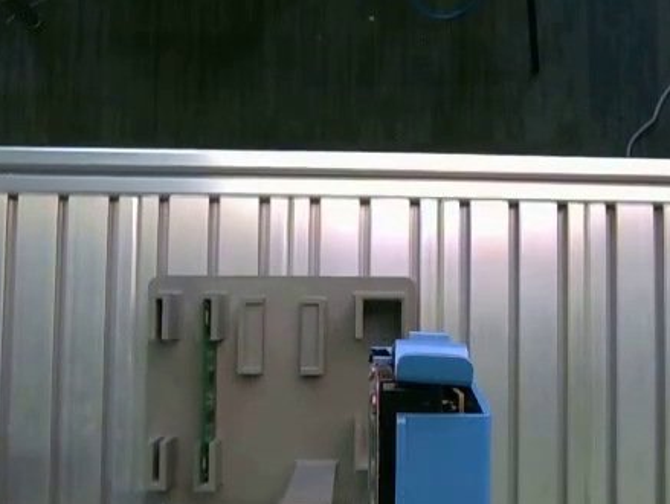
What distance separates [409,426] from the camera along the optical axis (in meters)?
0.114

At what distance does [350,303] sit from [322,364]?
0.051 metres

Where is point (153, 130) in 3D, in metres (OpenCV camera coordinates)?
(-0.389, -0.259, 1.352)

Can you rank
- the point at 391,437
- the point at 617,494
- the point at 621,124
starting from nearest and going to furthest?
the point at 391,437 → the point at 617,494 → the point at 621,124

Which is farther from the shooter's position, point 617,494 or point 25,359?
point 25,359

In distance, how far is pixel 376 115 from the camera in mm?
1335

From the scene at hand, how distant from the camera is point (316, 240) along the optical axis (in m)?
0.484

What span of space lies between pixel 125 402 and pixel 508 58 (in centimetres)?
116.1

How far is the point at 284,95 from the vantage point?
1.350 m

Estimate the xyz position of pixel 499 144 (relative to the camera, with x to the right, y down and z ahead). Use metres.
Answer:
(0.361, -0.235, 1.316)

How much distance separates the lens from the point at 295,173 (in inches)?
19.41

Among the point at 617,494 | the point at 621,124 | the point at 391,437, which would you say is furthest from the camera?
the point at 621,124

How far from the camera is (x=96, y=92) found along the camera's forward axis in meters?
1.371

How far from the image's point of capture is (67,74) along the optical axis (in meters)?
1.380

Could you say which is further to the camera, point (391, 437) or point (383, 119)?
point (383, 119)

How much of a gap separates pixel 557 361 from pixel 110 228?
37.0 centimetres

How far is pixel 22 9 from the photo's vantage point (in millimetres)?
1341

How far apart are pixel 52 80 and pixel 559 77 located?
110.9cm

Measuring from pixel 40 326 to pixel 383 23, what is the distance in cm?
109.5

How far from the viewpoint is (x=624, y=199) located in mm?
475

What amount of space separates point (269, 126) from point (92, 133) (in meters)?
0.381

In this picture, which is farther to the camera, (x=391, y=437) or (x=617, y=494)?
(x=617, y=494)

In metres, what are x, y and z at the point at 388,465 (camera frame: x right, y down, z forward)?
(0.011, 0.043, 0.119)
